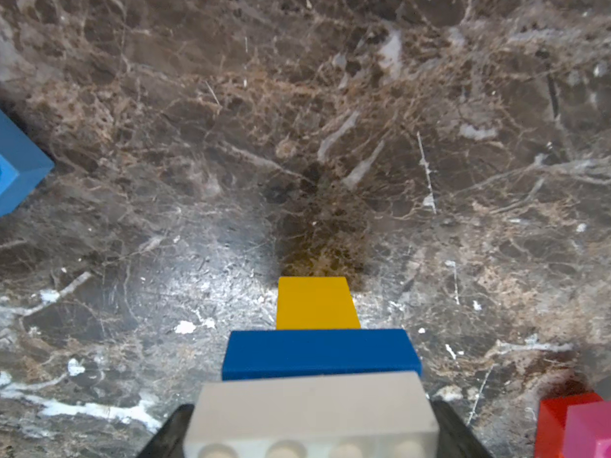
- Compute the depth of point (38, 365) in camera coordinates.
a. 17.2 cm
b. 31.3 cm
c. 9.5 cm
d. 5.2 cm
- a
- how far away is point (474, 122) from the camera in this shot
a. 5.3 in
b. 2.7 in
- a
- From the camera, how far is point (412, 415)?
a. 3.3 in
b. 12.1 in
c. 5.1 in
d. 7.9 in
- a
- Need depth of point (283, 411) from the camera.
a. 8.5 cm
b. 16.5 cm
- a
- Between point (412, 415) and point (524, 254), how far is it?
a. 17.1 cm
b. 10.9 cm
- b
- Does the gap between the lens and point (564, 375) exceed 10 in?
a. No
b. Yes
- a
